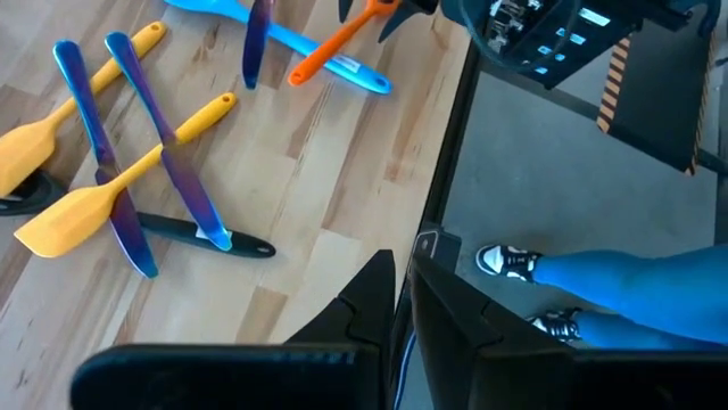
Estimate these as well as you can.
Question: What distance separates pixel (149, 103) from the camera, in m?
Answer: 0.330 m

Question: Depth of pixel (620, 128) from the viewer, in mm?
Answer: 1572 mm

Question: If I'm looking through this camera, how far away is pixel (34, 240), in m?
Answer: 0.277 m

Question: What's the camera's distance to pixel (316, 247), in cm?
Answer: 35.6 cm

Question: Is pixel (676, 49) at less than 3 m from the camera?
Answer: Yes

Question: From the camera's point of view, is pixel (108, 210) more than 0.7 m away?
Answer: No

